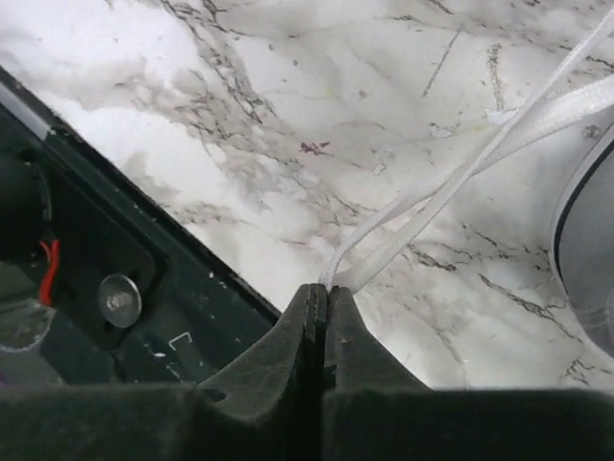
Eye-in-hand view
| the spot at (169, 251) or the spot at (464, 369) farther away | spot at (169, 251) |
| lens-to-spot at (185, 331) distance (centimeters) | 28.5 |
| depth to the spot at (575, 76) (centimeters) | 18.9 |
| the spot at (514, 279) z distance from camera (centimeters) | 20.7 |
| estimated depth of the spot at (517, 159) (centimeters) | 20.1 |
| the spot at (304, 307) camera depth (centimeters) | 12.2 |
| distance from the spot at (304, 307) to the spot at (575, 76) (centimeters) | 14.4 |
